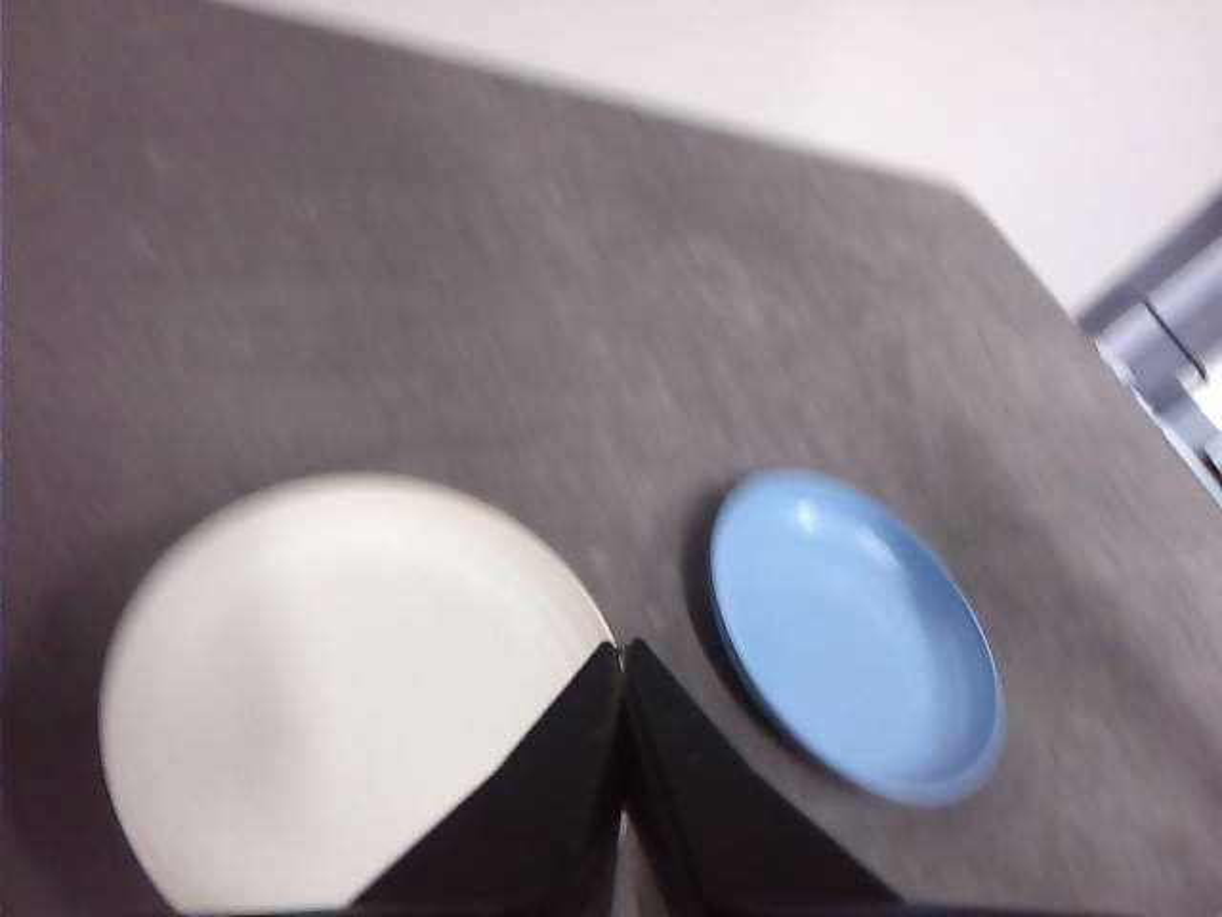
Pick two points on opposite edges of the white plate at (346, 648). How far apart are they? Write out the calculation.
Real span ≈ 19.2 cm
Edges: (131, 843), (495, 510)
Span in the image = √((495 - 131)² + (843 - 510)²) = 493 px
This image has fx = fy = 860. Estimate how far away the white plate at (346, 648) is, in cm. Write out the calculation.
Distance from the camera = focal length · real span / span in the image = 860 · 19.2 / 493 = 33.5 cm
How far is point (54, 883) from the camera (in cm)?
26.9
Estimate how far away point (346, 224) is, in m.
0.512
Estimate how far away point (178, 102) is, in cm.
50.4
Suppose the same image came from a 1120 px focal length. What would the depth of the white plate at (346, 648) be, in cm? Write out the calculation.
Distance from the camera = focal length · real span / span in the image = 1120 · 19.2 / 493 = 43.6 cm
